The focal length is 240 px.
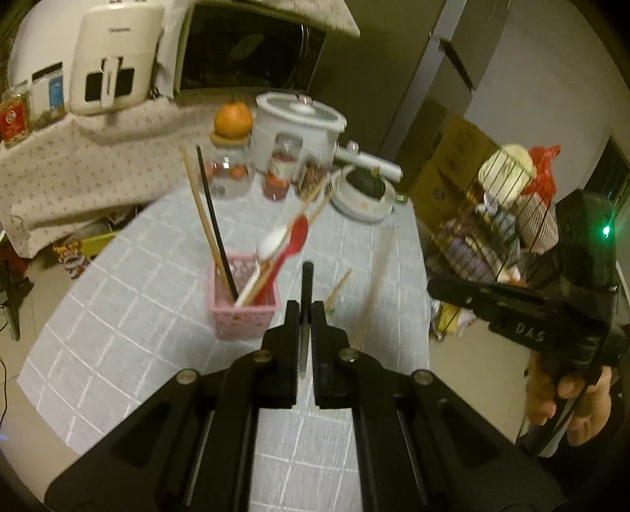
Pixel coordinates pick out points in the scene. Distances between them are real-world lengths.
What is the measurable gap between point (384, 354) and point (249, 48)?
74.3 centimetres

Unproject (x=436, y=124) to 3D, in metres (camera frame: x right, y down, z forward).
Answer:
(0.578, -0.542, 0.847)

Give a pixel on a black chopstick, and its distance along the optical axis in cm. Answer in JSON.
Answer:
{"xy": [307, 275], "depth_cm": 13.5}

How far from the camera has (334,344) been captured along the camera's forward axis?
0.086 m

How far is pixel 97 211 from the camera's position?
469mm

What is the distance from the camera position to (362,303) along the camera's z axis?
414 millimetres

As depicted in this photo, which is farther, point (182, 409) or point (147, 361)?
point (147, 361)

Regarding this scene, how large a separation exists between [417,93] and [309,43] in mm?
379

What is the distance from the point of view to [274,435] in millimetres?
231

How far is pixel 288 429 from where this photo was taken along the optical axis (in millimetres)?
242

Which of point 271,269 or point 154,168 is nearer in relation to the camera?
point 271,269

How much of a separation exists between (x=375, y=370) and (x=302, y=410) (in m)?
0.260

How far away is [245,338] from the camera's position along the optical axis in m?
0.307

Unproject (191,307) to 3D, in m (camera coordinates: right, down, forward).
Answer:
(-0.162, 0.085, 0.315)

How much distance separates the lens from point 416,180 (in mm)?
1161

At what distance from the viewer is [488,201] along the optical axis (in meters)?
0.487

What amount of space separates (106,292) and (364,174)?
1.842 ft

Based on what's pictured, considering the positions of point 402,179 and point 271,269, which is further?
point 402,179
